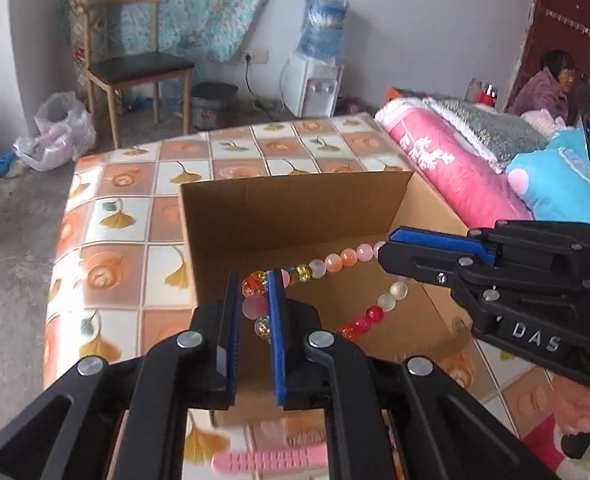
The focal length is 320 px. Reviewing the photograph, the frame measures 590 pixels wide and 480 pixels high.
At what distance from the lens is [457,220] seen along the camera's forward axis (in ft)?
1.094

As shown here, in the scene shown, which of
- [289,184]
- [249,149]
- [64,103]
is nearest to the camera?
[289,184]

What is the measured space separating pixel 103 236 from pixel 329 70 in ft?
5.354

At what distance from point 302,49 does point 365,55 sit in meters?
0.493

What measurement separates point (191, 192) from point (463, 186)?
20.59 inches

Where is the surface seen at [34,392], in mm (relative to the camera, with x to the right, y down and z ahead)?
(-616, 412, 527)

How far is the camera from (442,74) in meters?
2.043

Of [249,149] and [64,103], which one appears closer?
[249,149]

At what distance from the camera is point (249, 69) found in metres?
1.699

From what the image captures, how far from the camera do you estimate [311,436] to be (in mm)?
250

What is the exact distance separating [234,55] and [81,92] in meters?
0.902

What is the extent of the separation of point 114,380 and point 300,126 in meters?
0.676

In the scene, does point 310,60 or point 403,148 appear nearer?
point 403,148

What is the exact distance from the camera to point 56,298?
0.964 ft

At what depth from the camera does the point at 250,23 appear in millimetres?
1471

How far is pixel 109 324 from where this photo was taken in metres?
0.280

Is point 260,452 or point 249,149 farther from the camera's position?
point 249,149

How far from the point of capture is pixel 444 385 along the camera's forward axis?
6.7 centimetres

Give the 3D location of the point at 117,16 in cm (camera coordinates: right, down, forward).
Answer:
(-92.6, -118.3, 120.0)

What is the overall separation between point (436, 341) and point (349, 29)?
1.938m

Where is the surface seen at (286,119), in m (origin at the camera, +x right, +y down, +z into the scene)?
(-0.041, -0.681, 1.725)

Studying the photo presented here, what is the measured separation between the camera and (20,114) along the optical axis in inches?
37.39

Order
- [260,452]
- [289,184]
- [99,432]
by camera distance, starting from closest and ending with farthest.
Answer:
[99,432], [260,452], [289,184]
